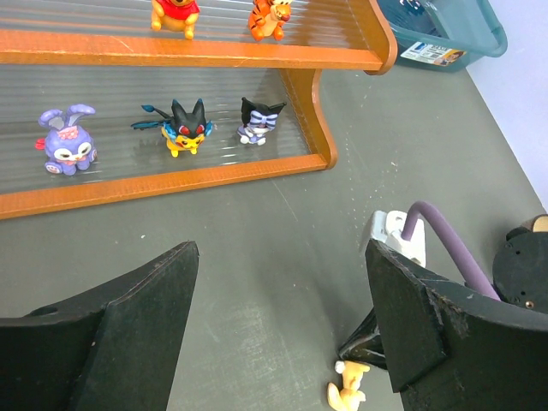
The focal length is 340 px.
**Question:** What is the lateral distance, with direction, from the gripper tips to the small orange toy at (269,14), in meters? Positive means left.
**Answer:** +0.010

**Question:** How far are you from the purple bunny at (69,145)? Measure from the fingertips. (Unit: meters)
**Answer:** 0.222

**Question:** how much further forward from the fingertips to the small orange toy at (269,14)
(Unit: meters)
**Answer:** 0.196

